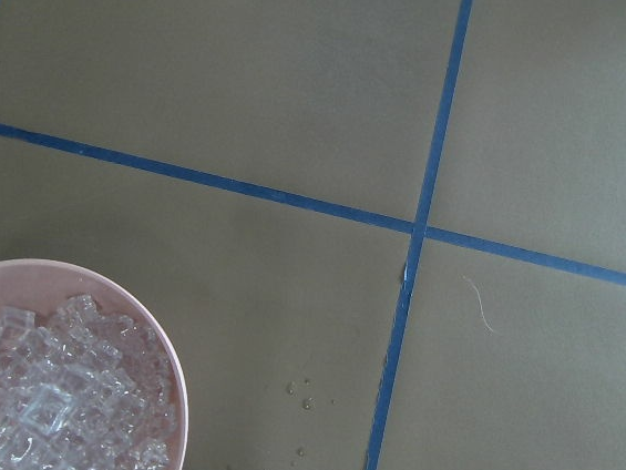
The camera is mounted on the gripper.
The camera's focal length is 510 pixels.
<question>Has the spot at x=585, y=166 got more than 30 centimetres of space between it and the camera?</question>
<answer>yes</answer>
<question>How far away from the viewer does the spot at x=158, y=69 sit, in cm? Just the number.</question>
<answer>44.0</answer>
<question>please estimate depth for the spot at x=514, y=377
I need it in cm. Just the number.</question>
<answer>41.2</answer>
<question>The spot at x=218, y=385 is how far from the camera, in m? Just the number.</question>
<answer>0.403</answer>
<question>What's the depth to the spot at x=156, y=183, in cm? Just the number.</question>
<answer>42.5</answer>
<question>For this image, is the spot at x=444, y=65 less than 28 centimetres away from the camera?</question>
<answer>no</answer>
